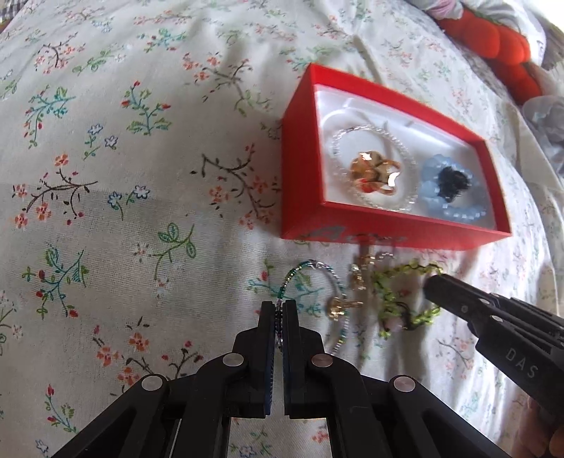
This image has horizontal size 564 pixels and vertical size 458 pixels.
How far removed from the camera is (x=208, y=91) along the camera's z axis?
15.5 centimetres

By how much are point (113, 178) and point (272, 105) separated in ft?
0.395

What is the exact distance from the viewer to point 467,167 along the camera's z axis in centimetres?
16.3

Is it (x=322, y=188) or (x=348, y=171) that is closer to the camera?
(x=322, y=188)

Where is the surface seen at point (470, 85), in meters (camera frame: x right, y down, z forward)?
(0.360, -0.289, 0.327)

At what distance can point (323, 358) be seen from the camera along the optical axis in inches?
3.05

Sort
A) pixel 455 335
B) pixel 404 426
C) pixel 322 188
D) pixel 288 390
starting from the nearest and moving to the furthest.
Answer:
pixel 404 426
pixel 288 390
pixel 322 188
pixel 455 335

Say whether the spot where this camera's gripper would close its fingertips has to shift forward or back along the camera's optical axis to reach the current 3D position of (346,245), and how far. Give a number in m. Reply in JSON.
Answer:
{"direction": "forward", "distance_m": 0.034}

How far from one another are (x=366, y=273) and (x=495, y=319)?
0.301 ft

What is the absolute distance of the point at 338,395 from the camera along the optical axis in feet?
0.198

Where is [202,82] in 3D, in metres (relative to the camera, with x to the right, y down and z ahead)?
(-0.058, -0.111, 0.156)

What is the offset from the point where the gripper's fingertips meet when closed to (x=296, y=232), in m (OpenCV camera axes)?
(0.008, -0.037, 0.011)

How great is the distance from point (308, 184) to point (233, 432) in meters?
0.133

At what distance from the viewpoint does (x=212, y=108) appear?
15.3cm

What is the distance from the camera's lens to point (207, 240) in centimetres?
13.3

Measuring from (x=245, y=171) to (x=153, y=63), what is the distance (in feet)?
0.397

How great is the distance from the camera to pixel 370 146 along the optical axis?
5.63 inches

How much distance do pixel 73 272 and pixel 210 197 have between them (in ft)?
0.291

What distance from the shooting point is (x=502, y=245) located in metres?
0.226

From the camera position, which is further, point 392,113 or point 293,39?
point 293,39

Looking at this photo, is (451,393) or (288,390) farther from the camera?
(451,393)

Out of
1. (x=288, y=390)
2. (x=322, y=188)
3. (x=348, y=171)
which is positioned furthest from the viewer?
(x=348, y=171)

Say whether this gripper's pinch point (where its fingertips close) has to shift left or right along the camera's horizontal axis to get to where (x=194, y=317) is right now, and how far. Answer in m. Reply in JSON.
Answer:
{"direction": "left", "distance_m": 0.045}

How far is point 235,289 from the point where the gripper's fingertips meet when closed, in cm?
2.6

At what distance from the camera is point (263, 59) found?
18.0cm

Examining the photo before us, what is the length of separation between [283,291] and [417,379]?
114 millimetres

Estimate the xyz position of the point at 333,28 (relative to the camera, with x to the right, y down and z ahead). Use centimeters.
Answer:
(6.6, -26.8, 24.5)
